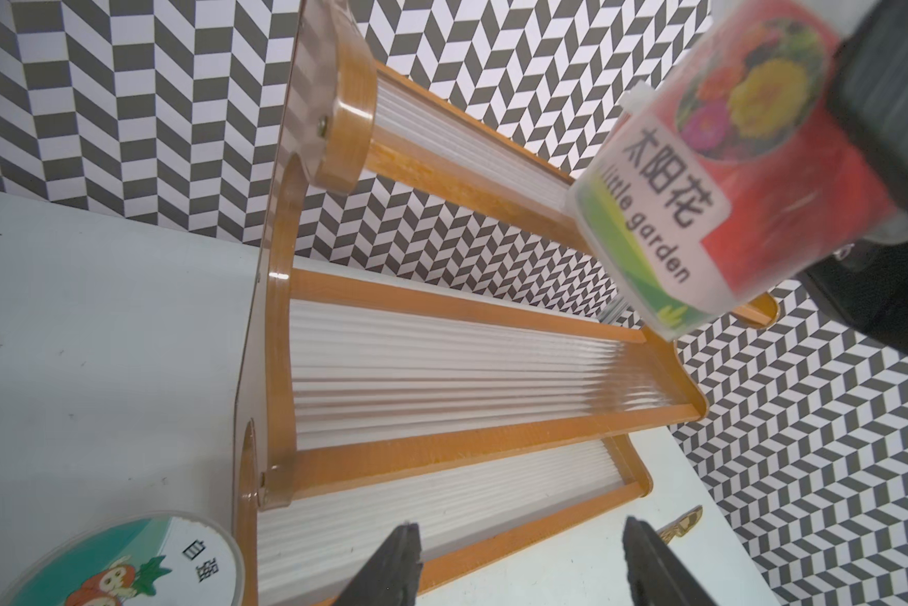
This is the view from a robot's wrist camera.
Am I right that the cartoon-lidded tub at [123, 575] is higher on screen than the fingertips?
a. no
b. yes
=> a
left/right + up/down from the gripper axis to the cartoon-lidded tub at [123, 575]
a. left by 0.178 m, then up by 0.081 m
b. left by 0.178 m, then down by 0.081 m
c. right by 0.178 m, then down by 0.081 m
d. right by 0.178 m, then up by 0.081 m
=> b
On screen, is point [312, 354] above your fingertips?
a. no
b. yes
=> b
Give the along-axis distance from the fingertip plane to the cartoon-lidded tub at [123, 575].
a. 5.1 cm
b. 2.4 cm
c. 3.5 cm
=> c
